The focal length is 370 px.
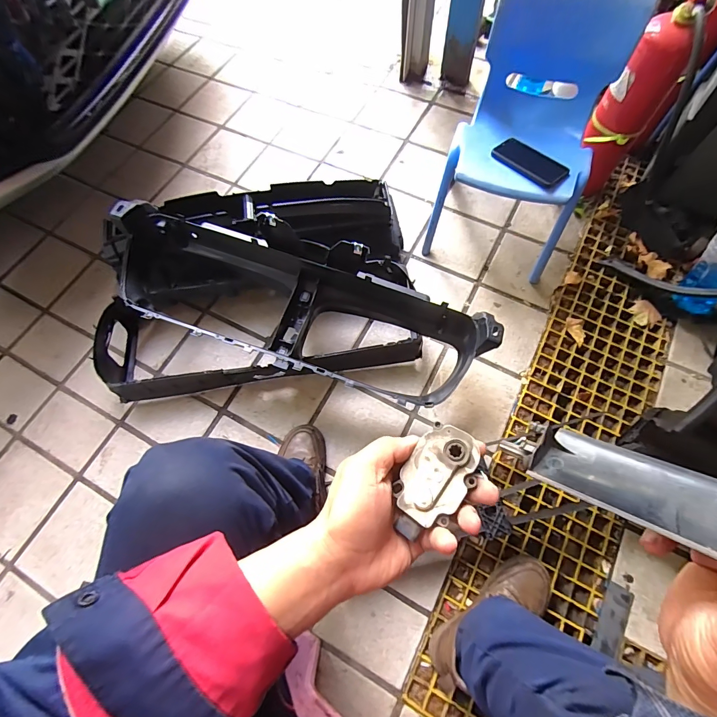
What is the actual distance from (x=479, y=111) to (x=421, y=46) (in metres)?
0.654

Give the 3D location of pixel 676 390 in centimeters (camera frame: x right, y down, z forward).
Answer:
(80.6, 8.1, 93.5)

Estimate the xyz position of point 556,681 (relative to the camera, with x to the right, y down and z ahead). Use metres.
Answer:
(0.210, 0.343, 0.391)

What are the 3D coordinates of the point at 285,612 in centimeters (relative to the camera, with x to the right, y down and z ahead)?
(-5.3, 18.3, 26.7)

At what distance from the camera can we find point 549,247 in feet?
3.136

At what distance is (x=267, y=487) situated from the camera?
415mm

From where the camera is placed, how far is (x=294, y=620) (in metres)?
0.270

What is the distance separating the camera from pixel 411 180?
119.7cm

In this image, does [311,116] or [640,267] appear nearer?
[640,267]

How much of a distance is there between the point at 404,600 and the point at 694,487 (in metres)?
0.688

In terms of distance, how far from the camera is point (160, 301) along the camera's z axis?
0.972 metres

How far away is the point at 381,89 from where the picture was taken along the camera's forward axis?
139.2cm

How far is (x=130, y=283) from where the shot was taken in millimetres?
801

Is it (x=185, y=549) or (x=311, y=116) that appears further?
(x=311, y=116)

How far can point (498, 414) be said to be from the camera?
915mm

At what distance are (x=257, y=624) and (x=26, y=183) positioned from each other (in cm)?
119.3

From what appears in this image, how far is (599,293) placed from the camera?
1030mm

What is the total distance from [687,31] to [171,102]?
1587 mm

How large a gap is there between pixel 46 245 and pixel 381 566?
1.485m

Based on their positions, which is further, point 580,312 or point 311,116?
point 311,116

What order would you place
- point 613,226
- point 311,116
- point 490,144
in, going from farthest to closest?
1. point 311,116
2. point 613,226
3. point 490,144

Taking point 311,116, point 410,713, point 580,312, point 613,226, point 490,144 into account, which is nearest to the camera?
point 410,713

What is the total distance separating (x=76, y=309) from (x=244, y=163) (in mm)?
710
